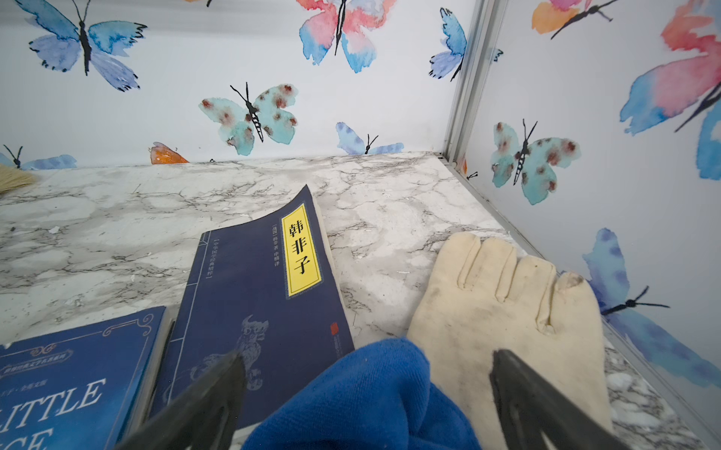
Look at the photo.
### If we only count the gripper's forward direction, how far is the beige glove from the fingertips?
[1] 14.4 cm
[2] 9.9 cm
[2] 9.9 cm

### Left or right: where is the beige glove relative to the jaws?
[1] right
[2] left
[1] right

